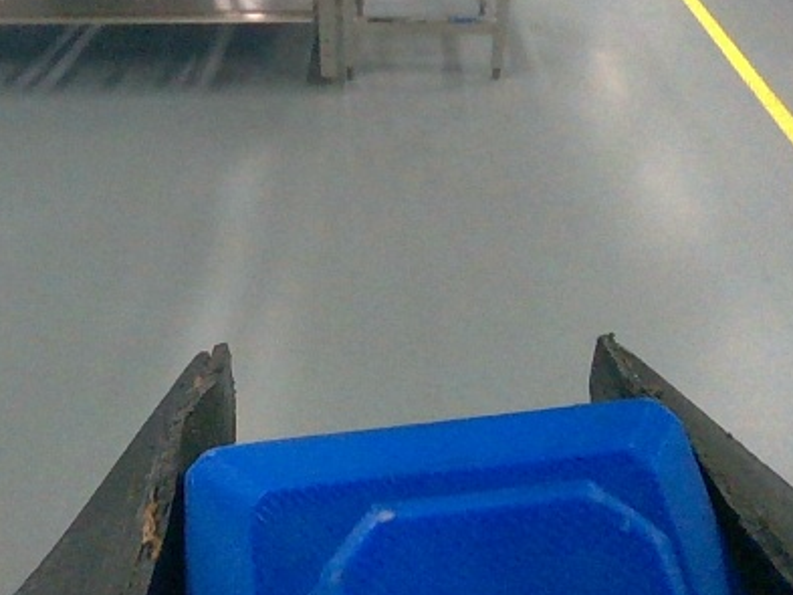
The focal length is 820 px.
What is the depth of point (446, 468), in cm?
6.4
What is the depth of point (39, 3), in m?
2.359
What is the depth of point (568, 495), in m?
0.065
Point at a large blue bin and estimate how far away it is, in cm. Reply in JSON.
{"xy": [283, 513], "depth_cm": 6.4}
